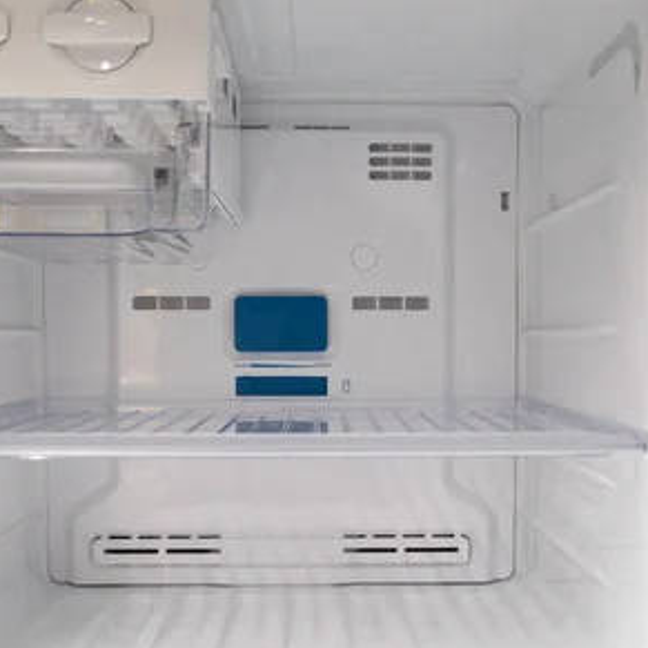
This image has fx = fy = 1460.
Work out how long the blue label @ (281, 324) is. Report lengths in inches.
3.0 inches or so.
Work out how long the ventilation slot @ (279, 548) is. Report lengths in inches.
12.0 inches or so.
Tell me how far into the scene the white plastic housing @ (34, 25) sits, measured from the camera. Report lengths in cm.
That's 81.4 centimeters.
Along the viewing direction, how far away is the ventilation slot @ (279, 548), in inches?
47.1 inches.
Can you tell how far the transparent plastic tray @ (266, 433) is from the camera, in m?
0.939 meters, roughly.
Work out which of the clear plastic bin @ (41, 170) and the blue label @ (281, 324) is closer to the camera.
The clear plastic bin is nearer.
